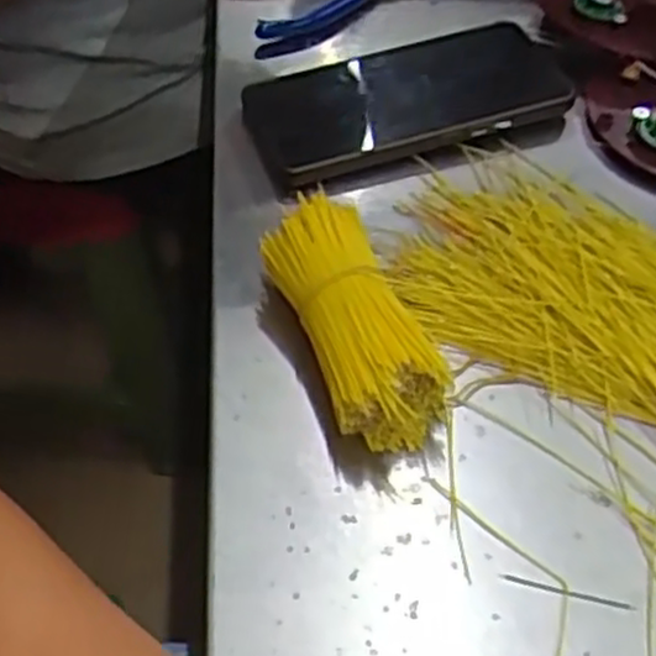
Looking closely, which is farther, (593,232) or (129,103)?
(129,103)

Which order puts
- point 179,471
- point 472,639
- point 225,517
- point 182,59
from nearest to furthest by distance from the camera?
point 472,639 → point 225,517 → point 182,59 → point 179,471

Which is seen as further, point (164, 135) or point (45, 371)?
point (45, 371)

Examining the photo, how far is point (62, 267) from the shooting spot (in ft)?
4.10

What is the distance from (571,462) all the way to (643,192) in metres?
0.17

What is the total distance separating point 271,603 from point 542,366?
14.9 centimetres

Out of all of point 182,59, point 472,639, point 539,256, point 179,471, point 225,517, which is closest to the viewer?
point 472,639

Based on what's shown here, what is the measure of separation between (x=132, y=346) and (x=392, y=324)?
988 millimetres

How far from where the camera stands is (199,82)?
793 millimetres

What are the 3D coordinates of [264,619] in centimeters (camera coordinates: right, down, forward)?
(-2.3, 10.5, 31.6)

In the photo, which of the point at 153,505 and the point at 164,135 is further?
the point at 153,505

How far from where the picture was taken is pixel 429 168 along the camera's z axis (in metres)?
0.47

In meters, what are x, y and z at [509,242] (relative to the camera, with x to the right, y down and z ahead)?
(0.081, -0.038, 0.405)

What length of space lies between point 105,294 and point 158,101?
1.710ft

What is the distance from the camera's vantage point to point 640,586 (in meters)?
0.32

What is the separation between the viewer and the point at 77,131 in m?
0.79

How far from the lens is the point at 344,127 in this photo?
484mm

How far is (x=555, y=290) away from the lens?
38.9cm

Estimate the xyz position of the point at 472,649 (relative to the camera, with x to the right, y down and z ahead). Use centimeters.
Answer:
(5.0, 11.1, 30.8)

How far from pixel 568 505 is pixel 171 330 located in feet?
3.12

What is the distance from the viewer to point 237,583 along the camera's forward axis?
1.068 ft

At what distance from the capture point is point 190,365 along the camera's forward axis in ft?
4.12

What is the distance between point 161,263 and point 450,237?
806 mm
